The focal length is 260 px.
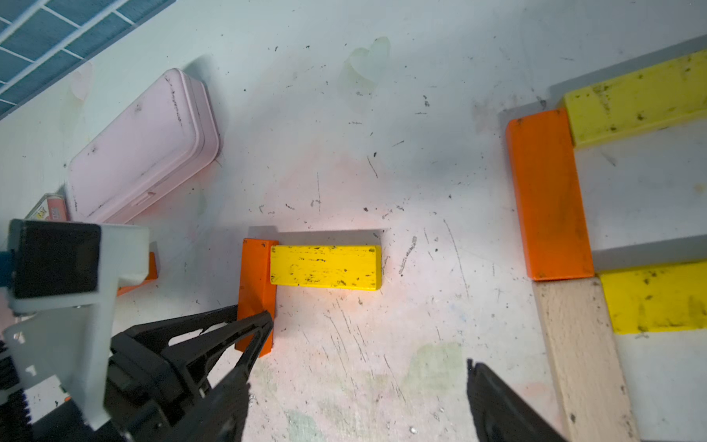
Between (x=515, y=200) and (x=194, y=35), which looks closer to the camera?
(x=515, y=200)

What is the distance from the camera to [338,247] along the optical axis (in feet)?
0.643

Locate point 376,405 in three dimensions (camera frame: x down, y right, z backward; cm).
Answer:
(12.6, 1.7, -19.2)

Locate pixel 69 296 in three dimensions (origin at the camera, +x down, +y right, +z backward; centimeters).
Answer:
(2.8, -11.3, -10.4)

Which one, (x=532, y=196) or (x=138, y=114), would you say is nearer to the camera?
(x=532, y=196)

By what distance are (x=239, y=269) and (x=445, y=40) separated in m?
0.244

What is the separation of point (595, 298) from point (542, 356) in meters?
0.045

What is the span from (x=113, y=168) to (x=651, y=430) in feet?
1.494

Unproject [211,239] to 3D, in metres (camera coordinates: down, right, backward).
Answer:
(0.018, -0.142, -0.265)

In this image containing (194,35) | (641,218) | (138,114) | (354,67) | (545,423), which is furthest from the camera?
(194,35)

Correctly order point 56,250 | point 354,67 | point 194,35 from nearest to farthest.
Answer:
point 56,250 → point 354,67 → point 194,35

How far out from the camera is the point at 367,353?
0.197 m

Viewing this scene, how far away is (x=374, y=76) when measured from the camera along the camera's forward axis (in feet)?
0.693

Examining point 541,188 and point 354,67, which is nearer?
point 541,188

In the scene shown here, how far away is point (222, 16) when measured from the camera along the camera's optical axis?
281 millimetres

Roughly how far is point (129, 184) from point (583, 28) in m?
0.384

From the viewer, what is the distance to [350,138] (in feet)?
0.705

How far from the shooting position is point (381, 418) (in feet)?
0.623

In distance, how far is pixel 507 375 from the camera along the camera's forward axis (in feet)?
0.536

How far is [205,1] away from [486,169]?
336 millimetres

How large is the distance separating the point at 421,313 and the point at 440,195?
3.05 inches

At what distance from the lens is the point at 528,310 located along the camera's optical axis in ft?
0.531

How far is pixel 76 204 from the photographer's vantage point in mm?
298
